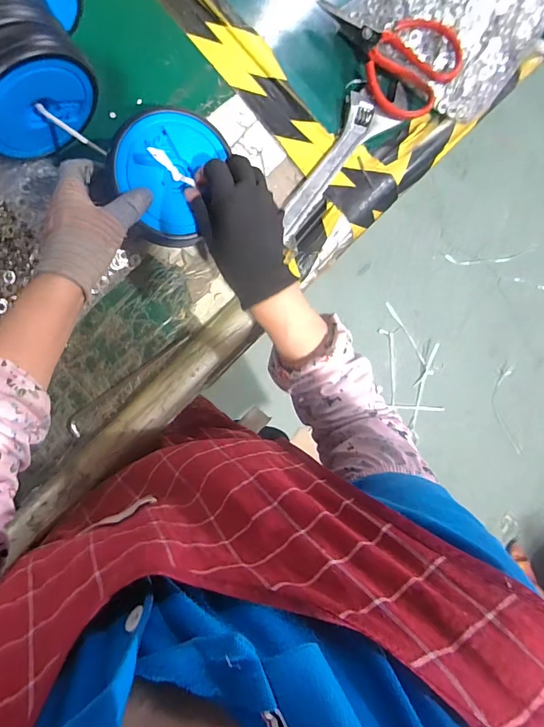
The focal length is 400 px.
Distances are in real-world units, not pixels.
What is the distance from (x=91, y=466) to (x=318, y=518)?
0.939 ft

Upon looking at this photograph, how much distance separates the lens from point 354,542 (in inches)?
9.62

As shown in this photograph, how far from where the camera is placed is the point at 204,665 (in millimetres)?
178

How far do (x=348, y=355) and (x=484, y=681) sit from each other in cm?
27.0

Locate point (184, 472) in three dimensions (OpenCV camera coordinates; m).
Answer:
(-0.076, 0.091, 0.338)

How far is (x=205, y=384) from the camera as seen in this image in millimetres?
477

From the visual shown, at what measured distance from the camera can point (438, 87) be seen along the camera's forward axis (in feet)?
1.664

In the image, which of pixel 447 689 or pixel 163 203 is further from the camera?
pixel 163 203

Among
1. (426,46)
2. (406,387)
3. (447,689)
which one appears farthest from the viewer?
(406,387)

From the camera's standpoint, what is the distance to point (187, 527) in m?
0.286

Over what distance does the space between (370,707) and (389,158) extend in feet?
1.765

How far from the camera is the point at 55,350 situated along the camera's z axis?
1.120 feet

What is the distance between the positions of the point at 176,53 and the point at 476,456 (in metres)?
1.394

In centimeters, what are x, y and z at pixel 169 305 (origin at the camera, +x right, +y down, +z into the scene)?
(-12.6, -7.2, 46.7)

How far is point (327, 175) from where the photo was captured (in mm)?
495

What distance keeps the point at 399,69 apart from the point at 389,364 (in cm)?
89.6

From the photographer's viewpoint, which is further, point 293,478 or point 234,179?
point 234,179

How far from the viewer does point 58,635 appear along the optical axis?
21.1cm

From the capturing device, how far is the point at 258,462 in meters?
0.320

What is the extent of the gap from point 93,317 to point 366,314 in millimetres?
984

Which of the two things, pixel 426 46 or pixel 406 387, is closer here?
pixel 426 46

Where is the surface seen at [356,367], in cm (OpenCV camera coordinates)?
(8.5, 0.2, 41.7)

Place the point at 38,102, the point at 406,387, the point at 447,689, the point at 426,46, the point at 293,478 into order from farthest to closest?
the point at 406,387, the point at 426,46, the point at 38,102, the point at 293,478, the point at 447,689
